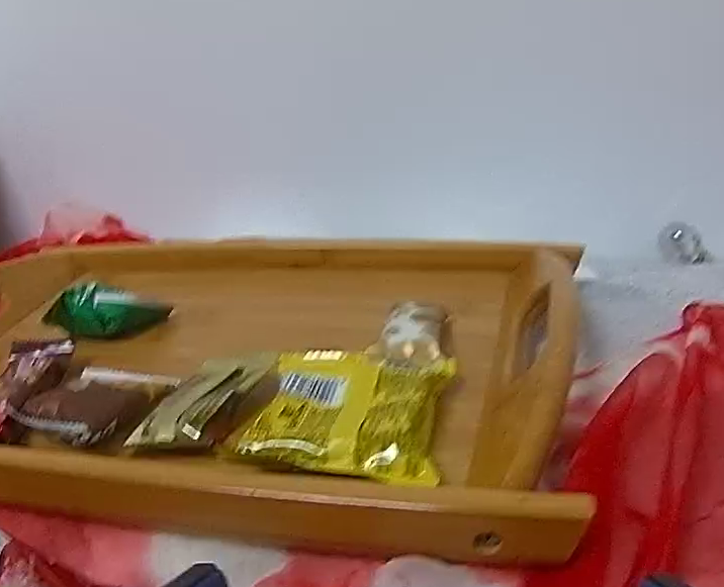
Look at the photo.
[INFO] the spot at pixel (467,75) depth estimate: 552mm
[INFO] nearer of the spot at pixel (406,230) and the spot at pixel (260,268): the spot at pixel (260,268)
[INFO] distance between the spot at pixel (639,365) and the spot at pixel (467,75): 311mm
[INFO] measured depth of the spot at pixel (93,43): 617mm
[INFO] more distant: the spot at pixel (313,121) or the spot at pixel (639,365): the spot at pixel (313,121)
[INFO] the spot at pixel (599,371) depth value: 344mm
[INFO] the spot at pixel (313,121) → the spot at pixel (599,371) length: 342mm
